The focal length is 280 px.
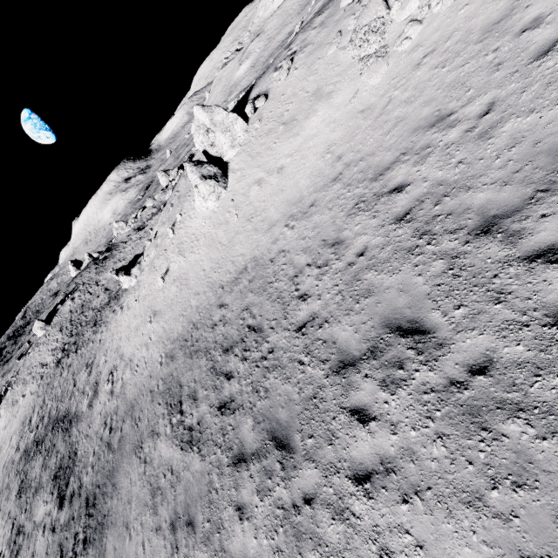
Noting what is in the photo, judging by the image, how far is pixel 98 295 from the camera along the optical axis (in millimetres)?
42156

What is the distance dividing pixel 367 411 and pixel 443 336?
2.05 m

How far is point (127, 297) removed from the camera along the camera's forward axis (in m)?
29.5

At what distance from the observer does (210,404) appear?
1022cm

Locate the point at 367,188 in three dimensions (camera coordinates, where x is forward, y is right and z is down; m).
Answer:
(8.77, 2.78, -2.84)

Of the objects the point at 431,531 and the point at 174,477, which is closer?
the point at 431,531

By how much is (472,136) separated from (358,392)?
6379 millimetres

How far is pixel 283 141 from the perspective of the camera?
1468 cm

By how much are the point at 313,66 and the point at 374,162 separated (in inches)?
360

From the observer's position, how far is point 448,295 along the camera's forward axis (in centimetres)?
525

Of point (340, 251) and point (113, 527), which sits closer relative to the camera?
point (340, 251)

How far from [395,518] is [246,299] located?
8.72 metres

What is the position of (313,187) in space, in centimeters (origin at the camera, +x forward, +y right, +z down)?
(1161, 143, -379)

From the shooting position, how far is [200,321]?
14.4 meters

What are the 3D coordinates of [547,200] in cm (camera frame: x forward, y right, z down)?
(464, 446, -131)

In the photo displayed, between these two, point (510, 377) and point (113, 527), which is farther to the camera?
point (113, 527)

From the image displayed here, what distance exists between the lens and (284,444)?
680 cm

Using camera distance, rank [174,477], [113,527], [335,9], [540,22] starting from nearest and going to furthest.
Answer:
1. [540,22]
2. [174,477]
3. [113,527]
4. [335,9]

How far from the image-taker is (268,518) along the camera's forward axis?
6.19 metres

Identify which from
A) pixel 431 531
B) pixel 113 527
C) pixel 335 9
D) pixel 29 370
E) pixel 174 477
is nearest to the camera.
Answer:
pixel 431 531

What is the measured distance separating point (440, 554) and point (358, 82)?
559 inches

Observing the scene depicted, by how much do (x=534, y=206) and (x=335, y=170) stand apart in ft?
23.2

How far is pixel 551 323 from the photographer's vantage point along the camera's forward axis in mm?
3891
